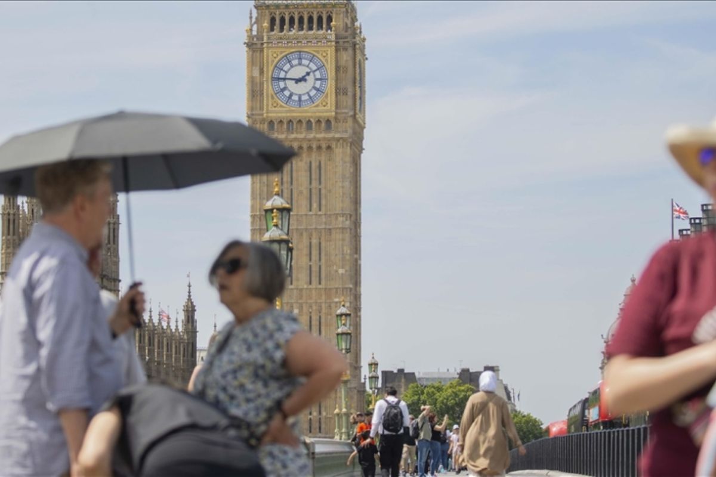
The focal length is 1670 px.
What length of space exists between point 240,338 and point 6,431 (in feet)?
2.25

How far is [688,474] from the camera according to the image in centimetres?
366

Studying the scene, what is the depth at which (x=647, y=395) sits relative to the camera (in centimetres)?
358

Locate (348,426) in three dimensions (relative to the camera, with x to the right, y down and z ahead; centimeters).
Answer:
(-31, 591, 5253)

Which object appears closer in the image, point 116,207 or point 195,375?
point 195,375

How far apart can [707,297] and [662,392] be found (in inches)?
9.2

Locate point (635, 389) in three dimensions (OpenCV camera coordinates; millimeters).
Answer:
(597, 325, 3594)

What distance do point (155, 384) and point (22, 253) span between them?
596mm

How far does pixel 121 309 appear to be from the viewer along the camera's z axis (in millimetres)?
5090

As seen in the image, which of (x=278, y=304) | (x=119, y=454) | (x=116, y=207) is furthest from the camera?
(x=116, y=207)

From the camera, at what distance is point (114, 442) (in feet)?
14.1

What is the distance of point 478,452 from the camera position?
40.0ft

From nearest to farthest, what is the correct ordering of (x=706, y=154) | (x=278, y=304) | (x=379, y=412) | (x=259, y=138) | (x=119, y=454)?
(x=706, y=154), (x=119, y=454), (x=259, y=138), (x=379, y=412), (x=278, y=304)

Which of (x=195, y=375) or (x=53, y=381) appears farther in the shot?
(x=195, y=375)

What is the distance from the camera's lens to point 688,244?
373cm

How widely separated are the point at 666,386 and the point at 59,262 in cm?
178

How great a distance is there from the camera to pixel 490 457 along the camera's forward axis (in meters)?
12.1

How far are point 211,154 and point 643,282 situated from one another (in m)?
2.34

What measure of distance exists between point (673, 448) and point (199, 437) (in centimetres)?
117

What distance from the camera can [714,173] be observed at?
363 centimetres

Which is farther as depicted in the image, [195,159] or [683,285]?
[195,159]

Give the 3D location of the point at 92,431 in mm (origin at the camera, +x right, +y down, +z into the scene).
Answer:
(-682, 496, 4301)

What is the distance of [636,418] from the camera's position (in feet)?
105
